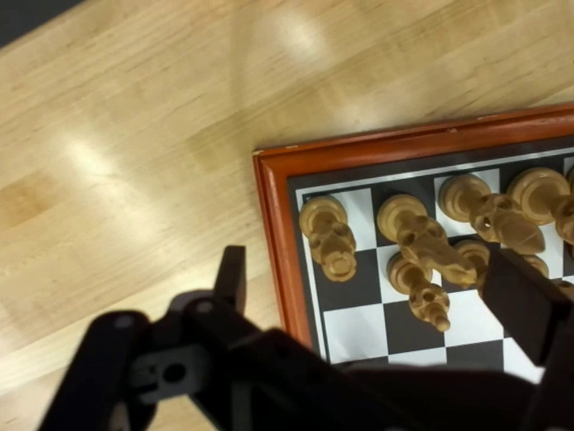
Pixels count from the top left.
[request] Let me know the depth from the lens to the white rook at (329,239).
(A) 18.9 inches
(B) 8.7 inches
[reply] B
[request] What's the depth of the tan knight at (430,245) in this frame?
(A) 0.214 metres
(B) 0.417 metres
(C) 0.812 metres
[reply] A
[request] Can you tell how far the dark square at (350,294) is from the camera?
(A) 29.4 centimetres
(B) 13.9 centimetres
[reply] A
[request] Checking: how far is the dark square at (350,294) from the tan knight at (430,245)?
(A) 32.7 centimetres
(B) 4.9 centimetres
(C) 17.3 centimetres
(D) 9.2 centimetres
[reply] D
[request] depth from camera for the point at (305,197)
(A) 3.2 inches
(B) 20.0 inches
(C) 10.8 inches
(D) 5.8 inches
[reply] C
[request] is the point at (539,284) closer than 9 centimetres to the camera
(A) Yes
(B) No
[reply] B
